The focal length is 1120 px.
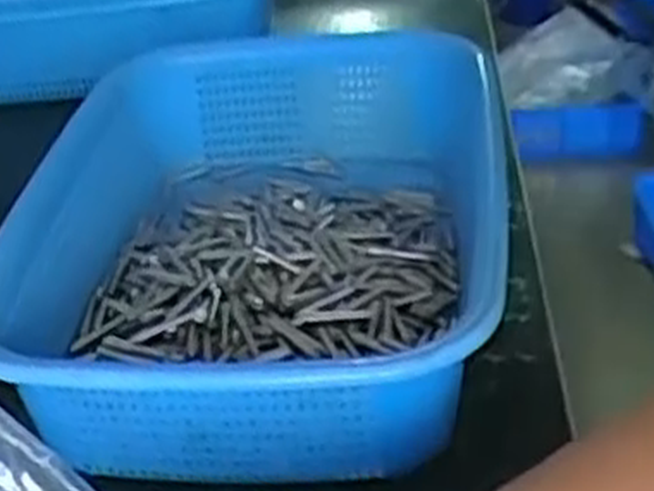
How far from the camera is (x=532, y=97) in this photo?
2.428 meters

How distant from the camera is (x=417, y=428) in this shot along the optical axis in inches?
15.69

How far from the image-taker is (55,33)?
2.443 feet

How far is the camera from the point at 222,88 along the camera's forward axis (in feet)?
2.103

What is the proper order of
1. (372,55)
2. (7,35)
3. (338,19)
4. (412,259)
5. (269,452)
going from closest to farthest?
(269,452), (412,259), (372,55), (7,35), (338,19)

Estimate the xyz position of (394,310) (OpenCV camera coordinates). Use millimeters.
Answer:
(30, 29, 497)

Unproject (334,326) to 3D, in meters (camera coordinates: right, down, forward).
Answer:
(0.003, 0.035, 0.483)

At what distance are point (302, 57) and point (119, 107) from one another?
107 millimetres

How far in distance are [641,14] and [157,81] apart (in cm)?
210.6

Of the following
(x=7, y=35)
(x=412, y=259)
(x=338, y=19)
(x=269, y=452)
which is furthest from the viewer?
(x=338, y=19)

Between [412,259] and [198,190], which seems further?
[198,190]

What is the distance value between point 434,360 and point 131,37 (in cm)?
44.9

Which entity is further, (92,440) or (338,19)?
(338,19)

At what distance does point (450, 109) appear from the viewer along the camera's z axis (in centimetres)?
60.4

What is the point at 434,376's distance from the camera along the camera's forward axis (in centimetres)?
37.6

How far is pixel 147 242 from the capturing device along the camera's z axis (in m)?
0.578

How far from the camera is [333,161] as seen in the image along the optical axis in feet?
2.080

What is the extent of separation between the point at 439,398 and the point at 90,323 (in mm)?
209

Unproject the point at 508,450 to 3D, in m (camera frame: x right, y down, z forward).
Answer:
(0.072, 0.081, 0.452)

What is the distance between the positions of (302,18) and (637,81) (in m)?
1.408

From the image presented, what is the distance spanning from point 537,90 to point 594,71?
12.4cm

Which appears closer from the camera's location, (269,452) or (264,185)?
(269,452)

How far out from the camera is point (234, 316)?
49.1cm
